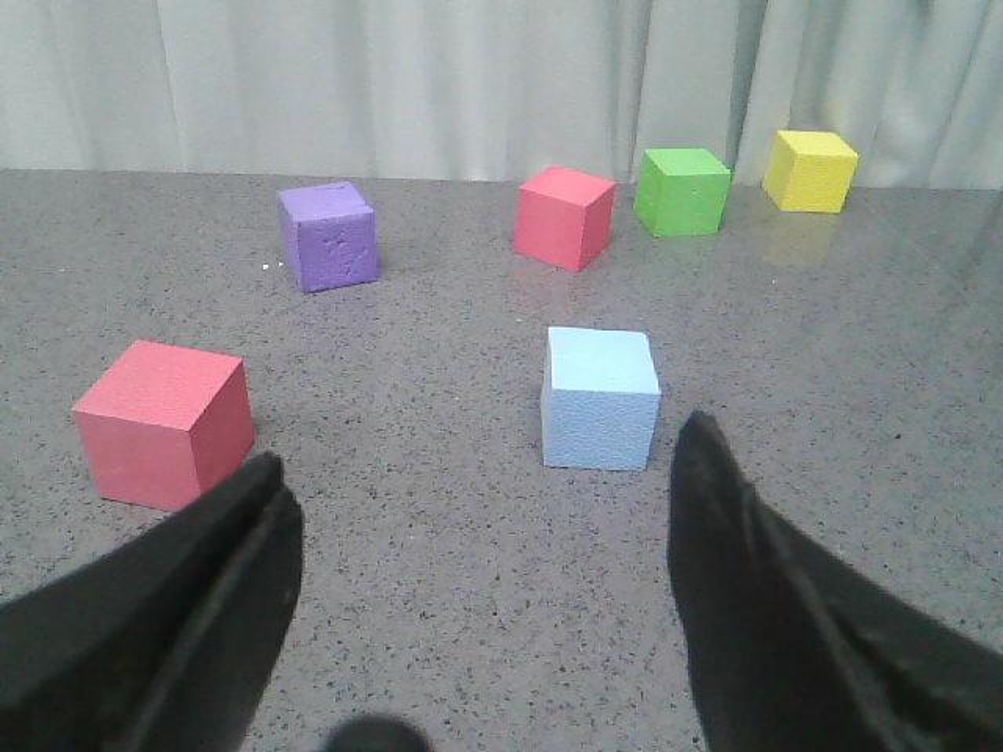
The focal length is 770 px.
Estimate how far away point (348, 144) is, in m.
0.752
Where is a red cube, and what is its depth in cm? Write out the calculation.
Location: (165, 423)
Endpoints: (75, 411), (251, 441)
Apparent size = sqrt((251 - 75)^2 + (441 - 411)^2) = 179 px
Physical size ≈ 9.2 cm
Distance = focal length * physical size / apparent size = 770 * 9.2 / 179 = 39.6 cm
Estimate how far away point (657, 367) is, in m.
0.534
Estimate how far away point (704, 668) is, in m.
0.101
